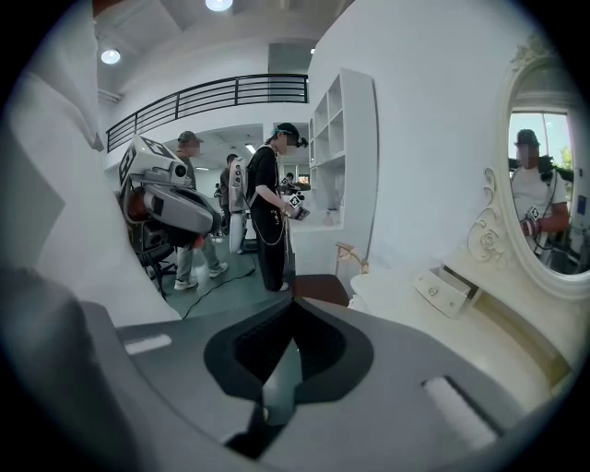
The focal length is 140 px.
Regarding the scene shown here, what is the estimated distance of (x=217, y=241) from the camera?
2781 mm

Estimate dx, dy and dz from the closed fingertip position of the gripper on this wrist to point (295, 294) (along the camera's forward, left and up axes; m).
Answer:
(0.780, -0.015, -0.357)

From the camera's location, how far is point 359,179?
881mm

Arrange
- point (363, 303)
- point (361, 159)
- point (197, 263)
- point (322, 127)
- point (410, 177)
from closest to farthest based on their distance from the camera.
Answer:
1. point (363, 303)
2. point (410, 177)
3. point (361, 159)
4. point (322, 127)
5. point (197, 263)

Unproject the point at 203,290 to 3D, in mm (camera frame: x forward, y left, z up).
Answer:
(1416, 1079, -684)

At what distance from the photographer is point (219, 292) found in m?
1.42

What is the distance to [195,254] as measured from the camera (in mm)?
2213

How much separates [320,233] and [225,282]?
1350 millimetres

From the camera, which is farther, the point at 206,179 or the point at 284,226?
the point at 206,179

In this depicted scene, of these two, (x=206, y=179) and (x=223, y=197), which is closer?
(x=223, y=197)

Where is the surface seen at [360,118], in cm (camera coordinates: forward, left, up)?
(74.1, -45.7, 78.8)

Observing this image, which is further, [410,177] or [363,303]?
[410,177]

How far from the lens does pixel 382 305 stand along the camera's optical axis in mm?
340

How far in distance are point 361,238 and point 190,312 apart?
1759 mm

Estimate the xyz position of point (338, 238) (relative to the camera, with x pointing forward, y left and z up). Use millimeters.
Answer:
(1004, -330, -37)

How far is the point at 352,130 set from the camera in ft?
2.52

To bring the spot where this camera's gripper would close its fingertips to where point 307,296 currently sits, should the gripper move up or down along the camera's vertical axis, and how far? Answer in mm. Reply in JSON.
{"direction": "down", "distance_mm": 360}

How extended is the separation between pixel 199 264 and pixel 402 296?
96.32 inches

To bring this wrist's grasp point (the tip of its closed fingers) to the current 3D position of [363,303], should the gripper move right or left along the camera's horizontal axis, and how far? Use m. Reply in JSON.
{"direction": "right", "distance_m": 0.231}

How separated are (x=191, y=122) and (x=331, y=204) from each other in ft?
11.21

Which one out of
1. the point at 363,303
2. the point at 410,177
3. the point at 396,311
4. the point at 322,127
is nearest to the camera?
the point at 396,311

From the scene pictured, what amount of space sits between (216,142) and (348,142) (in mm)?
3989

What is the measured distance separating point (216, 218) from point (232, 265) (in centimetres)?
202.2

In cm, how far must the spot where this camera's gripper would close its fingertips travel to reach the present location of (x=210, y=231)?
11.0

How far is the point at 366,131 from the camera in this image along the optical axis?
773 mm

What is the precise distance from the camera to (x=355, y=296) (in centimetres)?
47.5

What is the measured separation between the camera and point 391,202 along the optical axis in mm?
803
